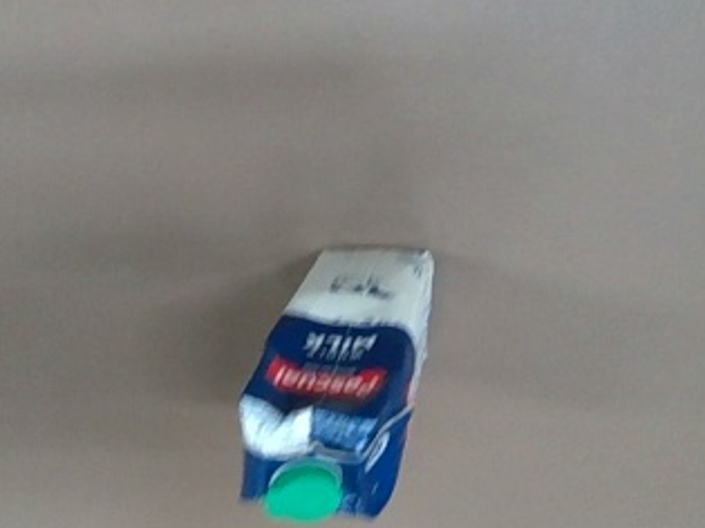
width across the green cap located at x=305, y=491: 1.3 in
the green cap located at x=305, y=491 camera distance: 14.6 in
